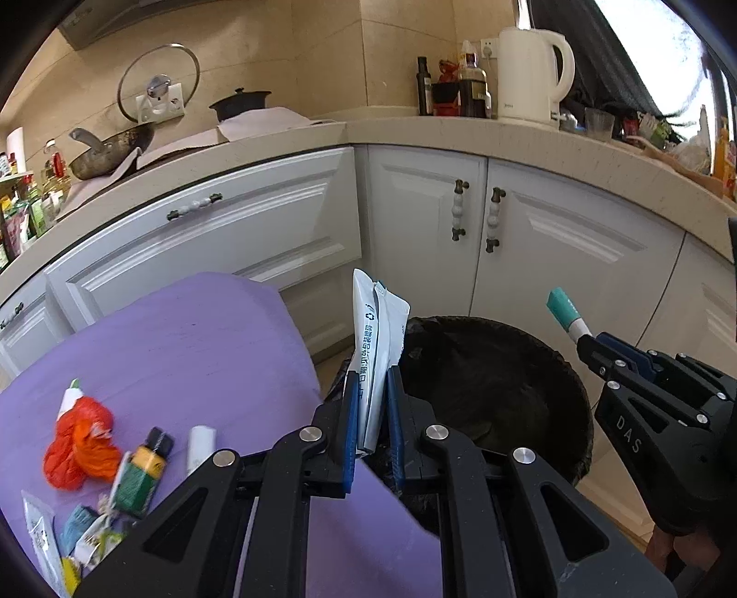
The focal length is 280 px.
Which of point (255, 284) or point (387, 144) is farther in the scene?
point (387, 144)

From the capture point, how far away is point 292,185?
22.14 inches

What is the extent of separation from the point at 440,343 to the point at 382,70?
806mm

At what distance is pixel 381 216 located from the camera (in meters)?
0.687

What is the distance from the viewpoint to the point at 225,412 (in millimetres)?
171

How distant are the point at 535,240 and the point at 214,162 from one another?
618mm

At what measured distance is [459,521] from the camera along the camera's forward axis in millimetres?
43

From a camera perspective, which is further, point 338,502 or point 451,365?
point 451,365

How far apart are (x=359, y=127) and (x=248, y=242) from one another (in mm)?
368

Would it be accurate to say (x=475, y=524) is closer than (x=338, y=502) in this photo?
Yes

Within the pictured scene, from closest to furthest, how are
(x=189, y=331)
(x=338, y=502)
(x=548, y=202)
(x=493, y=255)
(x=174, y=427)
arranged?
(x=338, y=502)
(x=174, y=427)
(x=189, y=331)
(x=548, y=202)
(x=493, y=255)

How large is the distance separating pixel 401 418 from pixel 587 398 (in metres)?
0.265

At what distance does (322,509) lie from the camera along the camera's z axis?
0.120 metres

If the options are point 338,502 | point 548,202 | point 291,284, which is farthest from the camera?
point 291,284

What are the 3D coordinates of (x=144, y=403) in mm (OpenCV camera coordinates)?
(-194, 81, 172)

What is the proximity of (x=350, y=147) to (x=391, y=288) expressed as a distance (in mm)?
399

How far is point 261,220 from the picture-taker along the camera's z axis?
0.556 meters

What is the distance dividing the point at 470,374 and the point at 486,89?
0.761 metres

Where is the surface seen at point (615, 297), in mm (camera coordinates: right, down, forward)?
(362, -17, 305)

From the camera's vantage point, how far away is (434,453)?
69mm

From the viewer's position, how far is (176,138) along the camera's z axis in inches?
28.38

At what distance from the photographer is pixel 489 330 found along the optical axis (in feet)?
1.109

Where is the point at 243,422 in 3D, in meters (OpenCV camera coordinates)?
(-0.086, 0.076, 0.165)
